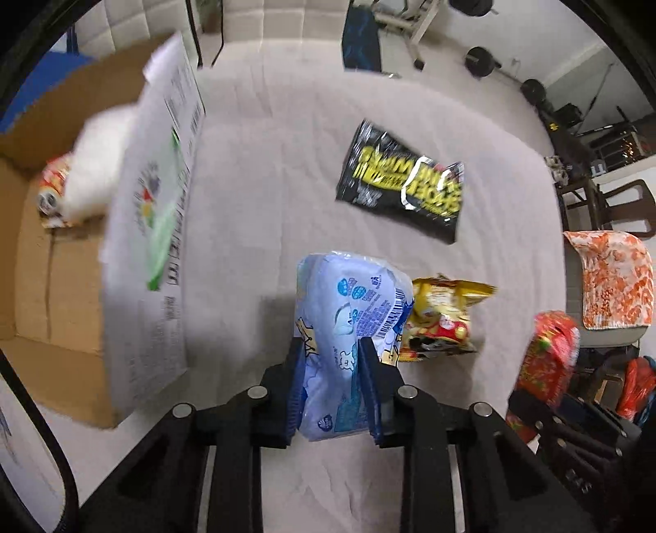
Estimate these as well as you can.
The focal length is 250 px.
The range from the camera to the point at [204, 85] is 19.1 cm.
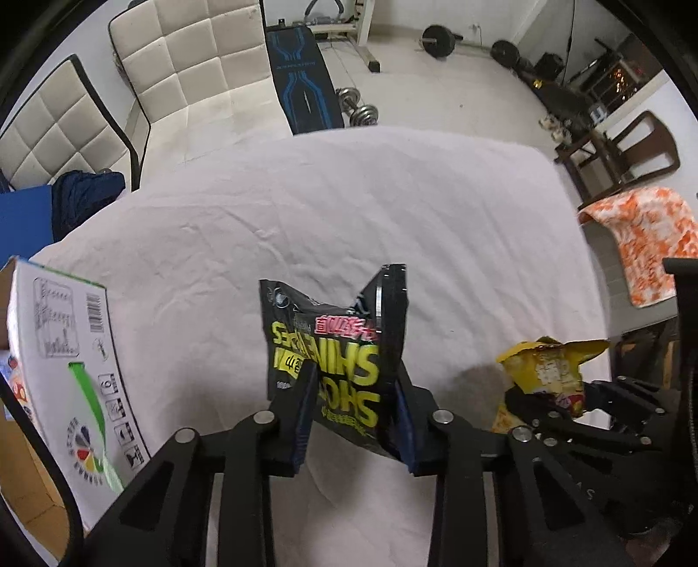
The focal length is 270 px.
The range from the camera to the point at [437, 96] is 120.0 cm.
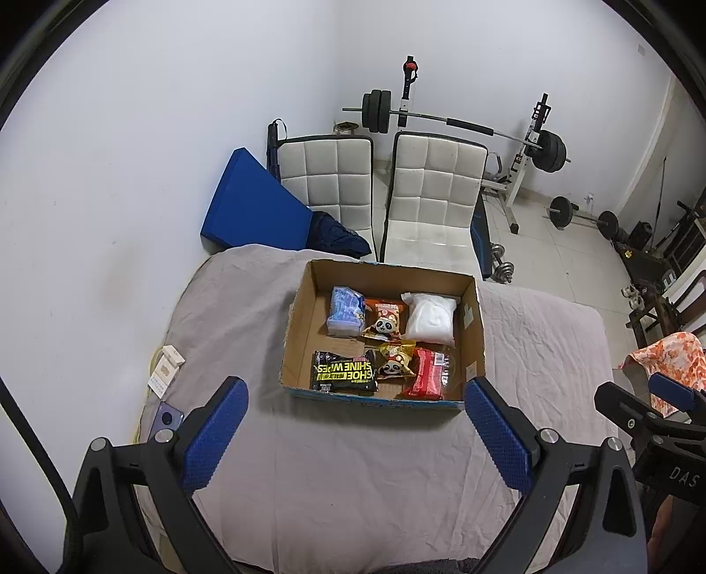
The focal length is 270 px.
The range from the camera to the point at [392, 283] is 55.0 cm.
